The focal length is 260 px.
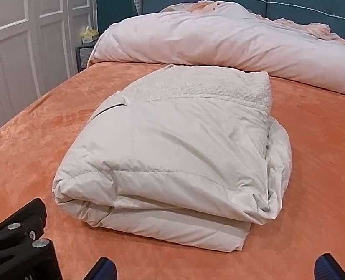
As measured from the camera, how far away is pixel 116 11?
2014 mm

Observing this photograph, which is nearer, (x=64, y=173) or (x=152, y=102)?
(x=64, y=173)

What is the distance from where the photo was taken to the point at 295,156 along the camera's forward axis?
464 mm

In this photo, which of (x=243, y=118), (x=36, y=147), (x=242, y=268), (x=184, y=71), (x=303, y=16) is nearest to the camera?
(x=242, y=268)

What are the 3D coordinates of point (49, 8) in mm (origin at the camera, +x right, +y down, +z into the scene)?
(-879, -947, 1488)

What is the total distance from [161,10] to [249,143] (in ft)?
5.715

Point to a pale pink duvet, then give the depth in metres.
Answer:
(265,46), 0.911 metres

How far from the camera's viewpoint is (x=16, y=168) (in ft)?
1.503

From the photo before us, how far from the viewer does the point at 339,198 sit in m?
0.354

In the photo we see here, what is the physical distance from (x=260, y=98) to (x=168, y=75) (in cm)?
15.0

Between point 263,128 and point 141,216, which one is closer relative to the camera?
point 141,216

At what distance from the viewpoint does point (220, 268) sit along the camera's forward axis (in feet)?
0.863

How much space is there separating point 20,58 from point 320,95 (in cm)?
158.5

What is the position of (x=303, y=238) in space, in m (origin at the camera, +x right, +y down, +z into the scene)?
(0.171, 0.127, 0.290)

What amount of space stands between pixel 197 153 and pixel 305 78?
81.8cm

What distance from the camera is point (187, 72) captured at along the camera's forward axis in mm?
408

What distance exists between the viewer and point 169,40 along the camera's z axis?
102.1 centimetres

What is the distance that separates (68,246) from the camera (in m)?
0.295

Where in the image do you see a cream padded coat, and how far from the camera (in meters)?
[176,155], 0.272 meters
